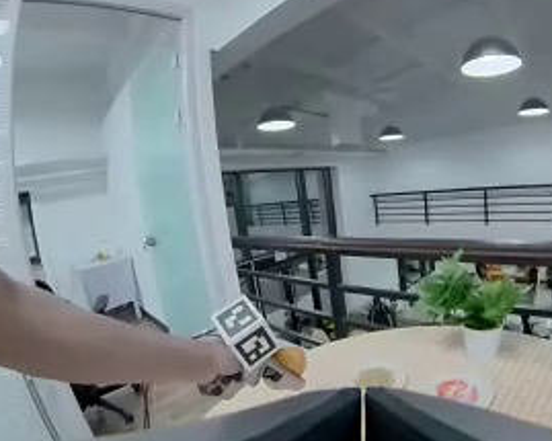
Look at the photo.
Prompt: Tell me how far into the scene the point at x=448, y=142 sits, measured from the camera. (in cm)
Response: about 616.2 centimeters

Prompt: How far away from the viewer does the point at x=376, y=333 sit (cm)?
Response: about 90.0 centimeters

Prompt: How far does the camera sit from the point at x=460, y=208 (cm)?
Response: about 619.5 centimeters

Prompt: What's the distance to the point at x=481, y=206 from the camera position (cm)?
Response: about 581.4 centimeters

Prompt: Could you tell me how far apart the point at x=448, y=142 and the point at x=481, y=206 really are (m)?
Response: about 1.649 meters

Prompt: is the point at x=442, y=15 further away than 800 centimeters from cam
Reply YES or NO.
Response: NO

